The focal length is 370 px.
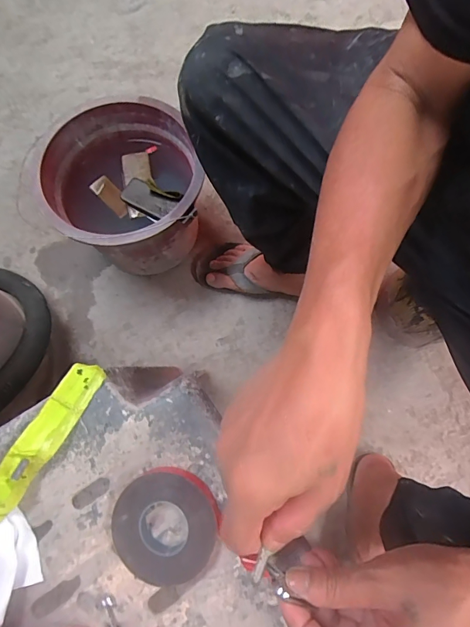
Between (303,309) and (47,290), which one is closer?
(303,309)

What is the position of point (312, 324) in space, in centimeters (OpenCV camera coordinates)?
(4.5, 0.7, 21.9)

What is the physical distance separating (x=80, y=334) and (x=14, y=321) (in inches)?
5.16

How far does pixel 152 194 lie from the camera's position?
644 millimetres

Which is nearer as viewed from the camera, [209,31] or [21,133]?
[209,31]

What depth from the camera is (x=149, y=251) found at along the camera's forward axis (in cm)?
65.5

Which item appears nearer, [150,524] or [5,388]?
[150,524]

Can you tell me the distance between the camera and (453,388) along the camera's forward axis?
0.696 m

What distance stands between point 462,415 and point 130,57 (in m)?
1.067

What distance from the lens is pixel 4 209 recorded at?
0.804 m

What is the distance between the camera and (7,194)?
0.809 m

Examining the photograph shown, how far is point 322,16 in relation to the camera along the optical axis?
92.6 centimetres

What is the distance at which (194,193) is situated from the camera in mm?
576

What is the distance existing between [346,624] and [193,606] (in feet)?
0.378

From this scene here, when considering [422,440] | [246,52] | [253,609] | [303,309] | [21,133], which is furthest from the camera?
[21,133]

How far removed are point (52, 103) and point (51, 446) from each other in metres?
0.868

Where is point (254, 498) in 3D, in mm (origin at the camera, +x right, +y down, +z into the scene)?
(10, 98, 198)

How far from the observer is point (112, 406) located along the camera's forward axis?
0.311 metres

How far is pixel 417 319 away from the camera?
0.609 meters

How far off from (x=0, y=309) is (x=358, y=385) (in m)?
0.601

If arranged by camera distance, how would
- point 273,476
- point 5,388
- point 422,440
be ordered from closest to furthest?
point 273,476
point 5,388
point 422,440

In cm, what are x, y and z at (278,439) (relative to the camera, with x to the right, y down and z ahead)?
(2.3, 6.7, 19.9)

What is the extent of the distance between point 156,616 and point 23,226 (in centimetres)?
76.2
